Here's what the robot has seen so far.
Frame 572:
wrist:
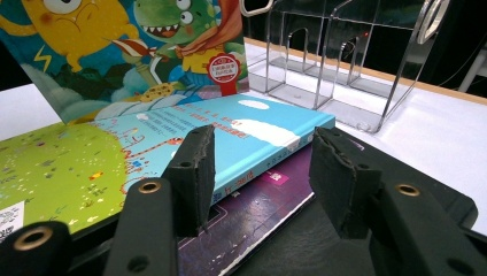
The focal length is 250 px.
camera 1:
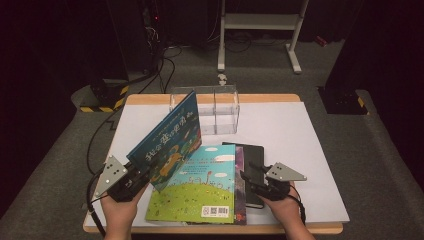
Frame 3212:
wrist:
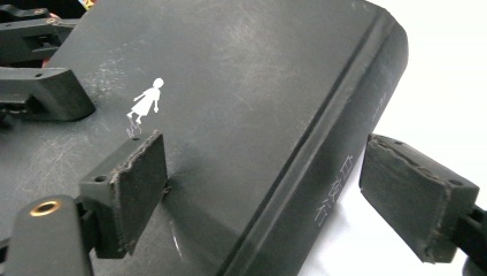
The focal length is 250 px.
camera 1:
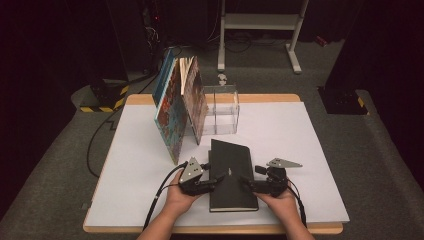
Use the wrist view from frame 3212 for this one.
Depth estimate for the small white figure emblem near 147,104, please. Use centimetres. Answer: approx. 12 centimetres
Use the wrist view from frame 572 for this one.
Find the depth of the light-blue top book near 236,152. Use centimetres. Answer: approx. 18 centimetres
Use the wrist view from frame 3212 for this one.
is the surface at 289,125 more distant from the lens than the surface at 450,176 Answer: yes
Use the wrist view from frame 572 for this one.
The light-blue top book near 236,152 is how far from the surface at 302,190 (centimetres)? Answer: approx. 5 centimetres
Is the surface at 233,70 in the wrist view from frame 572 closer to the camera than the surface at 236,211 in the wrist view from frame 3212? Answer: no
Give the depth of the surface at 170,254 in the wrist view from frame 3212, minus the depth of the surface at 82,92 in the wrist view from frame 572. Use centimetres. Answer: -16 centimetres
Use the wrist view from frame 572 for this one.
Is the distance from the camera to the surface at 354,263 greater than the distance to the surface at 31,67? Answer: no
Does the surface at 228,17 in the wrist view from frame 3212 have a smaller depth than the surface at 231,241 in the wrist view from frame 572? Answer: yes
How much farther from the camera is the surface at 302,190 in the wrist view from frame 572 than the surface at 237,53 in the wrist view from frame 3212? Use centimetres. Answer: 6 centimetres
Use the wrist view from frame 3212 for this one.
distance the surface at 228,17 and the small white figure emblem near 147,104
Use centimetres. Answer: approx. 5 centimetres
